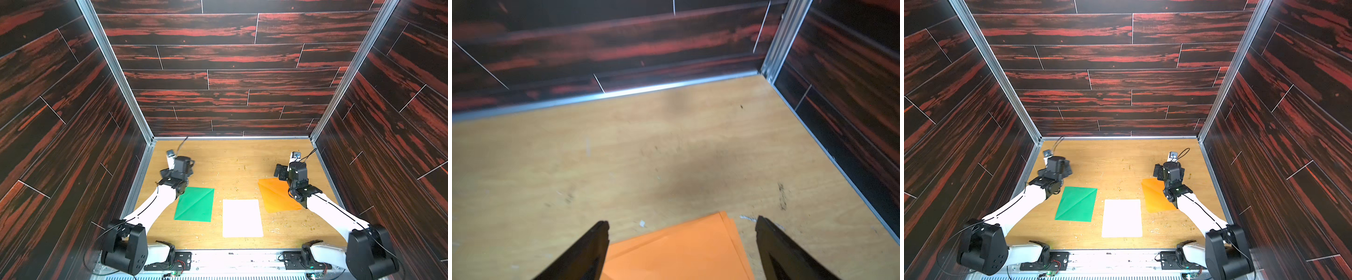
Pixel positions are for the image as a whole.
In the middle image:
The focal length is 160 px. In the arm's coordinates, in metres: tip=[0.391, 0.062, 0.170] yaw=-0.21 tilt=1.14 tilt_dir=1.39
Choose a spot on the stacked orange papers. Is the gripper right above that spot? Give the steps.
Stacked orange papers: at (677, 252)
Going straight down, the gripper lands at: (684, 254)
Error right in the picture ≈ -0.011 m
Error up in the picture ≈ 0.003 m
Picture right, in the arm's axes = (cos(yaw), sin(yaw)) = (cos(-0.21), sin(-0.21)) = (0.978, -0.208)
Picture up, in the arm's axes = (-sin(yaw), cos(yaw)) = (0.208, 0.978)
Move = error right * picture right + error up * picture up = -0.011 * (0.978, -0.208) + 0.003 * (0.208, 0.978) = (-0.010, 0.005) m
New position = tip + move = (0.391, 0.062) + (-0.010, 0.005) = (0.381, 0.067) m
Length of the move = sqrt((-0.010)^2 + 0.005^2) = 0.011 m
Lined up (within 0.02 m)? 0.011 < 0.02, so yes
